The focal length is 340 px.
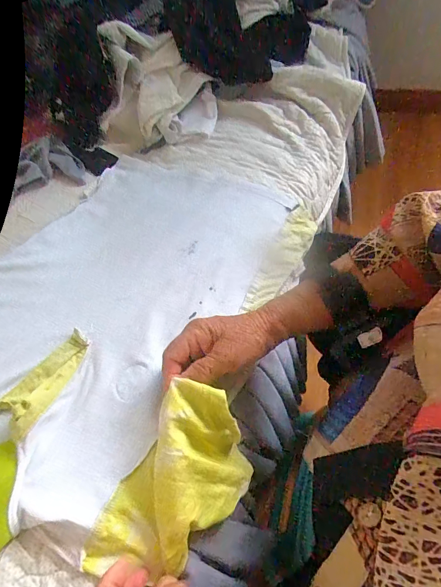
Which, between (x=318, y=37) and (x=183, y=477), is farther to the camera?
(x=318, y=37)

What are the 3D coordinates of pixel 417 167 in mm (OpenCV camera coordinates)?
(474, -303, 814)

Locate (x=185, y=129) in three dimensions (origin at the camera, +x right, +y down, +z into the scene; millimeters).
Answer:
(-67, -314, 644)

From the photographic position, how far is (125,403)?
1.155 feet

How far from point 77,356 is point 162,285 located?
13.3 centimetres

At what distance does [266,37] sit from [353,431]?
0.921 m

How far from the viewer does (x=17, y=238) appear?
51.5 cm

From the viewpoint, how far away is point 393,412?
0.788 feet

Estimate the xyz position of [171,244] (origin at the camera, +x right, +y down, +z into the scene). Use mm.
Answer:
(-71, -71, 486)

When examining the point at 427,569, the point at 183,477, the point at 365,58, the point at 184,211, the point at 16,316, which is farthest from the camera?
the point at 365,58

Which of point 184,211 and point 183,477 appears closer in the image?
point 183,477

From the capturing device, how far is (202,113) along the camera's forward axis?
2.226 feet

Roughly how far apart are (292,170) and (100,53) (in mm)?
402

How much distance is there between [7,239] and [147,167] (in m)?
0.265

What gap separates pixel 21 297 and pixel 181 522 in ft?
1.107

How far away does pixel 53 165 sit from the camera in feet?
1.936

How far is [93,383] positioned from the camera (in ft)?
1.217

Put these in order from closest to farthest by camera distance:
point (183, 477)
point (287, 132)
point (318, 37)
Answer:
point (183, 477) < point (287, 132) < point (318, 37)

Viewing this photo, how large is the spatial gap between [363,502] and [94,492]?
0.223 m

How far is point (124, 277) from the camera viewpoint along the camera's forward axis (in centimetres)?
45.7

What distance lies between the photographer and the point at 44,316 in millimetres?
425

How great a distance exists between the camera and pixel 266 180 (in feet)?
1.811

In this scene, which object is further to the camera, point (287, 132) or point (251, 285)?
point (287, 132)
